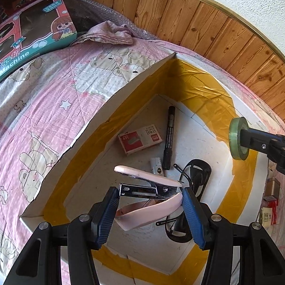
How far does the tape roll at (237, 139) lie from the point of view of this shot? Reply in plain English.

Close to 12.0 centimeters.

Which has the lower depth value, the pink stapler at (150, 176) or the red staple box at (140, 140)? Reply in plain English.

Closer: the pink stapler

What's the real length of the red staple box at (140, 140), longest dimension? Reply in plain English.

7.1 centimeters or so.

